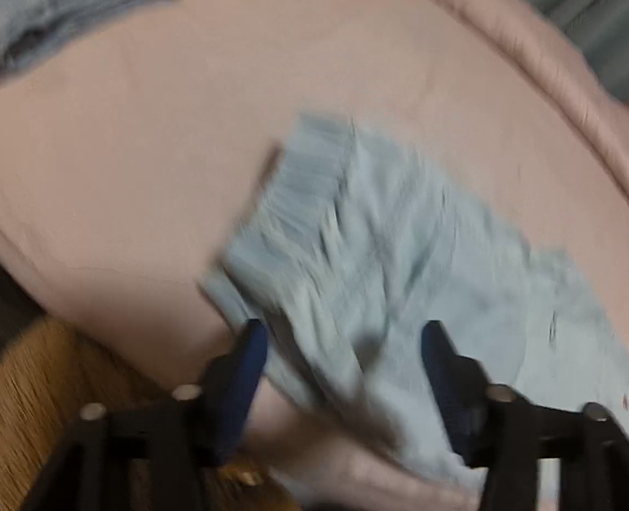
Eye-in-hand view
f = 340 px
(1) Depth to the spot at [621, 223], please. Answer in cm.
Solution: 45.1 centimetres or so.
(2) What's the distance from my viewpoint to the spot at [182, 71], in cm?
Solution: It's about 20.1 centimetres away.
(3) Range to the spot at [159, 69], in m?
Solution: It's about 0.194 metres away.
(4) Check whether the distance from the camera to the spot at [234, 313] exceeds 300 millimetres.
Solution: No
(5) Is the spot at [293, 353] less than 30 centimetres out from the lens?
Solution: Yes
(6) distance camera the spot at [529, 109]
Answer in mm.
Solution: 431 millimetres.
